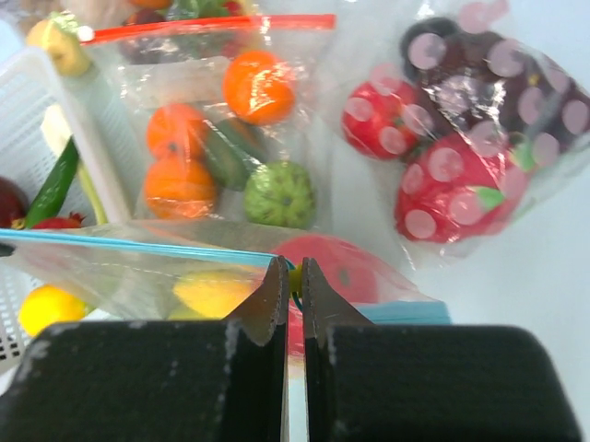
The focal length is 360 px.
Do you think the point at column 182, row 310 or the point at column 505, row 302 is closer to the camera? point at column 182, row 310
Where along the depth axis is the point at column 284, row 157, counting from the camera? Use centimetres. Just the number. 38.2
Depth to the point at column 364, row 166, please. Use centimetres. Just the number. 37.9
